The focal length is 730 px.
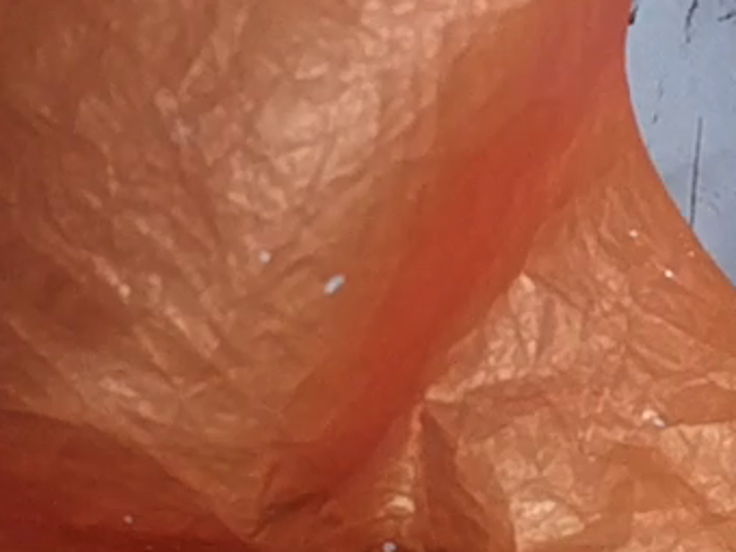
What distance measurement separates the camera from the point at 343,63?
0.223ft

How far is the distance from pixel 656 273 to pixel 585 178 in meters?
0.02

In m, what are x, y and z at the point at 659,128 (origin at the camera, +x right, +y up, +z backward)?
(0.055, 0.028, -0.129)

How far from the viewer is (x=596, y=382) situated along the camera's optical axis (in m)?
0.10

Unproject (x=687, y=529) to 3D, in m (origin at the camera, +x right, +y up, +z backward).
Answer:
(0.046, -0.038, -0.095)

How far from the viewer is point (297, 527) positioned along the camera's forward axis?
0.09 m

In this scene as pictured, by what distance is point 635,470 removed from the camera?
9.7 cm

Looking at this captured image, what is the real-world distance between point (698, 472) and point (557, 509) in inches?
0.91

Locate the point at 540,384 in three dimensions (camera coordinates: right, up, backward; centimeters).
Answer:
(2.3, -1.5, -9.8)

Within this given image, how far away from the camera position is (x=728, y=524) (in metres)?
0.10

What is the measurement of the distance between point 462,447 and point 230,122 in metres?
0.05

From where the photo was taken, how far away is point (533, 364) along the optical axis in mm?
98

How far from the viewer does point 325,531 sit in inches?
3.57

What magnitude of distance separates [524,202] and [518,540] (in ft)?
0.15

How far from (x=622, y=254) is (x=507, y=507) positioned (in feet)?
0.13

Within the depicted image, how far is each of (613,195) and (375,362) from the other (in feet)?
0.15

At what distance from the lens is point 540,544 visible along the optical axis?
0.306ft

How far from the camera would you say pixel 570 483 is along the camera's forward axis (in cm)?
9.5
